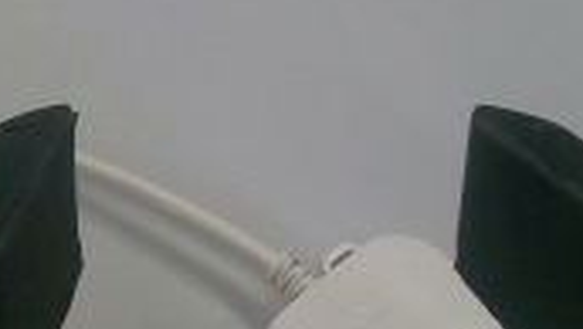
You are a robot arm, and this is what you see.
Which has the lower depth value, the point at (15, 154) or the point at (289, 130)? The point at (15, 154).
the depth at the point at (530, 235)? 9.0 cm.
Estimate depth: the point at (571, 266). 8.3 cm.
